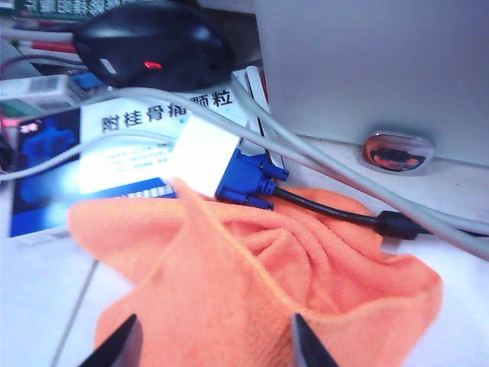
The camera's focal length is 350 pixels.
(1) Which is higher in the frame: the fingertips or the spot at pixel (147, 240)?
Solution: The spot at pixel (147, 240).
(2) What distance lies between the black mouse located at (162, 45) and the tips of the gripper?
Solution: 189 millimetres.
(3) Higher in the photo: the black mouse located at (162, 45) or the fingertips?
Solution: The black mouse located at (162, 45).
